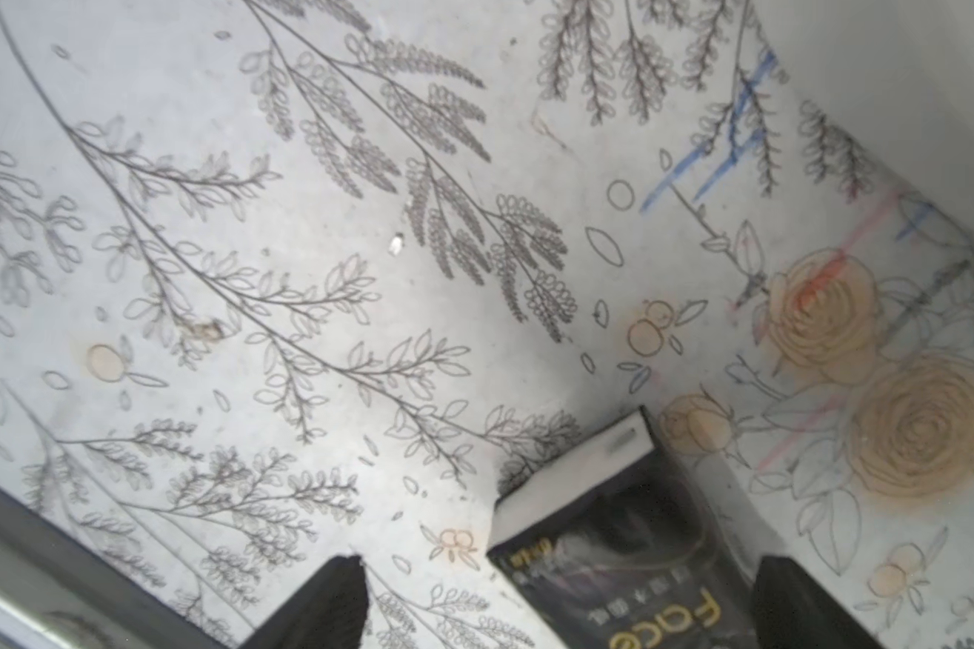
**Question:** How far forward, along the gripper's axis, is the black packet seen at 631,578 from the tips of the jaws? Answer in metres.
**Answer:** That'd be 0.010 m.

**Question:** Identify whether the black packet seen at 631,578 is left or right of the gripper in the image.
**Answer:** Right.

